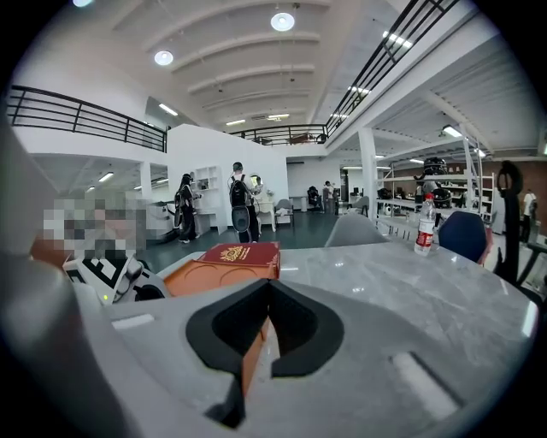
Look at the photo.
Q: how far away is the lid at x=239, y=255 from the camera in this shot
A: Approximately 0.43 meters
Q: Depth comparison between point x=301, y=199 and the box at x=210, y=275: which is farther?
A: Point x=301, y=199
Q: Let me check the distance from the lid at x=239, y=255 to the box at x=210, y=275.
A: Approximately 0.15 meters
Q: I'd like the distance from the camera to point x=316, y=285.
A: Approximately 0.31 meters
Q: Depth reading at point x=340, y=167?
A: Approximately 5.05 meters
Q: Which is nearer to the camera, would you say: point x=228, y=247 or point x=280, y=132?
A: Point x=228, y=247
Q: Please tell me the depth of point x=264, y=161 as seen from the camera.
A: Approximately 3.32 meters
